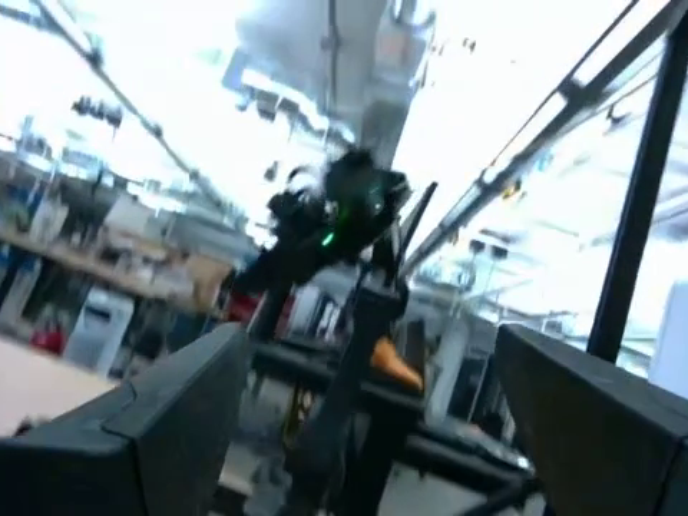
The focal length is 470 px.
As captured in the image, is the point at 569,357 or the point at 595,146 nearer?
the point at 569,357

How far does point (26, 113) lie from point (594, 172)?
20.006 ft

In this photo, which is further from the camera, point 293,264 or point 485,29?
point 485,29

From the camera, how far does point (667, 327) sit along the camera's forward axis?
4137mm

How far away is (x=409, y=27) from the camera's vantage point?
3.140 meters

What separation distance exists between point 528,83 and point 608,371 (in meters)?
3.480

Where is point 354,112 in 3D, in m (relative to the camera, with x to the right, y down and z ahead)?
(0.091, -1.286, 4.123)

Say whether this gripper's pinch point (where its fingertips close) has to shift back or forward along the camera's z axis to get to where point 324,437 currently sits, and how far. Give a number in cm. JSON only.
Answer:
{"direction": "forward", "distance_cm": 57.5}

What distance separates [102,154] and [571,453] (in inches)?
244.19

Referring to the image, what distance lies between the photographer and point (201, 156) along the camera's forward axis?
5.603 meters

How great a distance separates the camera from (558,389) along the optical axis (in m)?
0.083

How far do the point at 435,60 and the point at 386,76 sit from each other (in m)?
0.451

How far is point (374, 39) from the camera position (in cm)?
333.9

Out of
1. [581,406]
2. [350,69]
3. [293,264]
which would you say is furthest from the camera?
[350,69]

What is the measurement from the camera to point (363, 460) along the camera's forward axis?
3.400 ft

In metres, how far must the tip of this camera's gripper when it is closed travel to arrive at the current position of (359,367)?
0.641

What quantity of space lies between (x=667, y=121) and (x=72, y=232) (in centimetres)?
305.4

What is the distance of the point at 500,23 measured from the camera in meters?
2.844

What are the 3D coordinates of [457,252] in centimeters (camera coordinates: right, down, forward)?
(136.4, -5.9, 563.0)

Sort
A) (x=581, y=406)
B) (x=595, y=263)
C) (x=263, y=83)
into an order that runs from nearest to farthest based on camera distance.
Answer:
(x=581, y=406), (x=263, y=83), (x=595, y=263)

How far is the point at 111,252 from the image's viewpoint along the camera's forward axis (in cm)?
264.1

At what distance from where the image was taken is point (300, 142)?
4.795 meters

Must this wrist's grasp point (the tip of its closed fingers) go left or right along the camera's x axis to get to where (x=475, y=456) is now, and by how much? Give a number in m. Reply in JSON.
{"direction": "right", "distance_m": 0.293}

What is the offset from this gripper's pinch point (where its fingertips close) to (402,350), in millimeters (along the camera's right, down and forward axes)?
(152, 236, 1177)

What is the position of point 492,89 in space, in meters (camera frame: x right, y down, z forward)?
(1.035, -1.178, 3.277)

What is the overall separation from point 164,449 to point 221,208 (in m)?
5.913

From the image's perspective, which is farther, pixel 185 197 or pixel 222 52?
pixel 185 197
